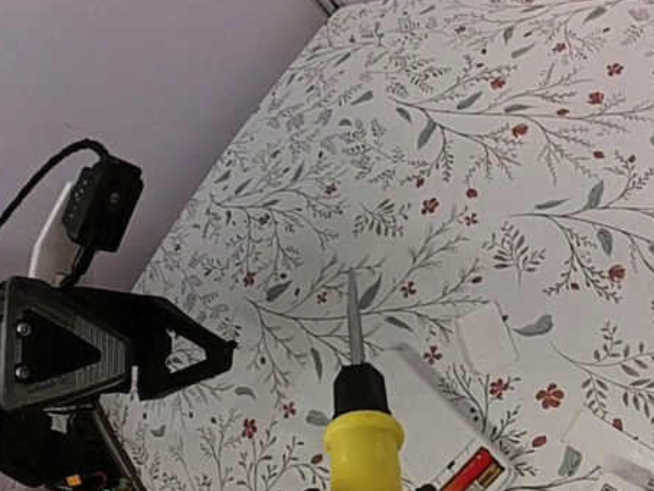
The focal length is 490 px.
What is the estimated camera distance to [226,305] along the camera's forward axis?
1.689 feet

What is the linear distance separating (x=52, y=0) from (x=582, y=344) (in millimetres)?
709

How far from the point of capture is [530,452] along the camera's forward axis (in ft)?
0.862

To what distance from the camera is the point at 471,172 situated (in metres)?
0.407

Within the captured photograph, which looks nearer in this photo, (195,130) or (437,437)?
(437,437)

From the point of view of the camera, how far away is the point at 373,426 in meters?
0.102

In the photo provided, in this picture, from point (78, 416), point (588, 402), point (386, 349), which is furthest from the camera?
point (78, 416)

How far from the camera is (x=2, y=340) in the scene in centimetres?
20.1

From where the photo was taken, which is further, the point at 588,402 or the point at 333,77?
the point at 333,77

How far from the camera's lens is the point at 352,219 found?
466mm

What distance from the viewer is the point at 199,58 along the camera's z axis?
69.9 centimetres

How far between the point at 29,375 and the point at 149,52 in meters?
0.573

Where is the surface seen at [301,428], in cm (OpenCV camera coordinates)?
(-2.2, 14.6, 37.6)

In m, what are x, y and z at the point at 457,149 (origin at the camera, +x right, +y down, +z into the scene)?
(0.118, -0.088, 0.432)

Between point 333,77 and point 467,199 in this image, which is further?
point 333,77

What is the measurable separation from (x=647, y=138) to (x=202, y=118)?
2.012 feet

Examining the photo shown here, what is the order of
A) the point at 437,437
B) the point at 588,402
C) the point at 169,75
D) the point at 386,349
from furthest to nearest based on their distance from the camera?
1. the point at 169,75
2. the point at 386,349
3. the point at 437,437
4. the point at 588,402

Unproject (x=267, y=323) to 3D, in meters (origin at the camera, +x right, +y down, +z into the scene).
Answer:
(-0.057, 0.073, 0.461)

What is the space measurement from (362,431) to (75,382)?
0.518 ft

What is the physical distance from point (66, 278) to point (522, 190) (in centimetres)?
33.1

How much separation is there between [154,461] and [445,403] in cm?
32.6

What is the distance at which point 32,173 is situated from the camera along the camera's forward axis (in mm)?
586

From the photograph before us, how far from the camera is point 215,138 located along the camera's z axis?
753 millimetres
